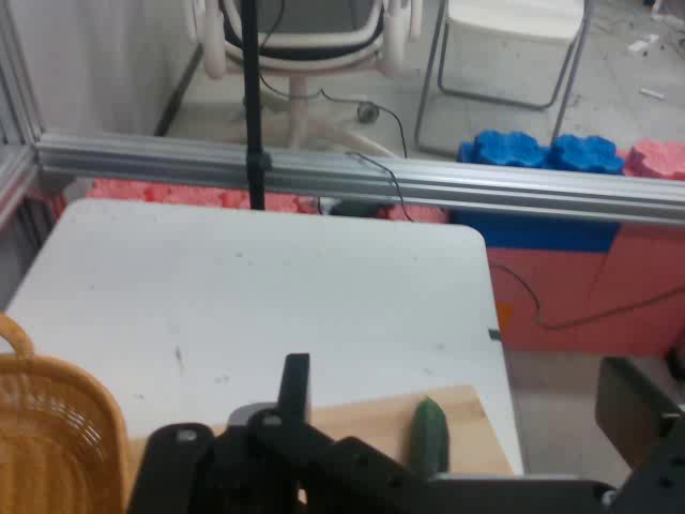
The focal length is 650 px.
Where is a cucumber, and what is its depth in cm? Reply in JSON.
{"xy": [429, 438], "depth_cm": 59.2}
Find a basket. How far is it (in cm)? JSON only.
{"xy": [62, 431], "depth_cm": 61.6}
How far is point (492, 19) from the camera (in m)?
1.930
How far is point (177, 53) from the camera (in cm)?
234.0
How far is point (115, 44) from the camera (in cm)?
171.0
